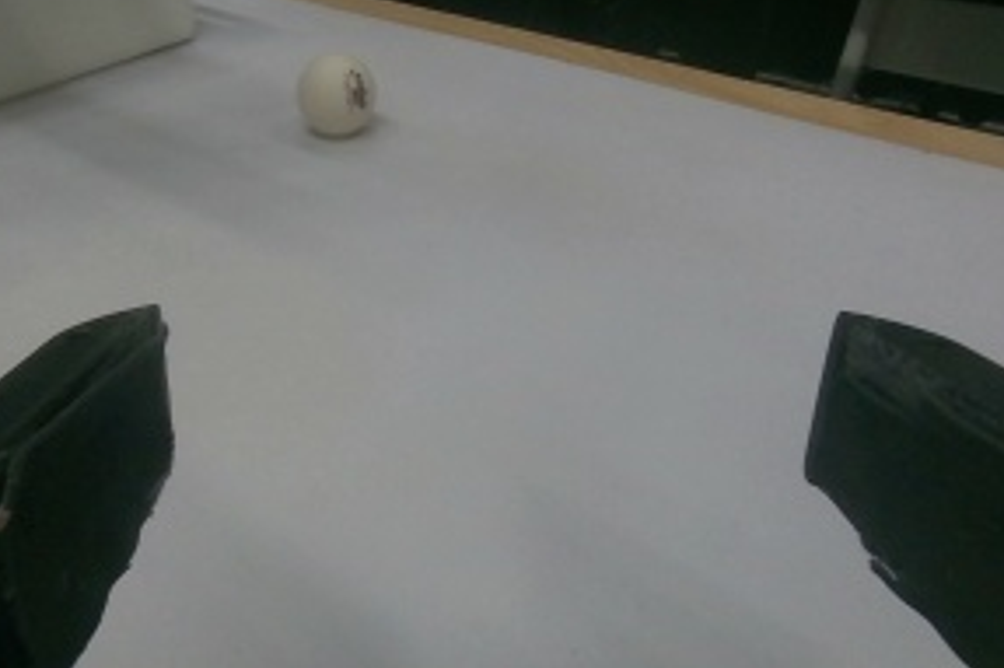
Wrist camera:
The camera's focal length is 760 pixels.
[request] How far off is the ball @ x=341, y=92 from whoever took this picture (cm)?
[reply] 37 cm
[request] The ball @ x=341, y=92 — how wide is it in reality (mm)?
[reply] 38 mm
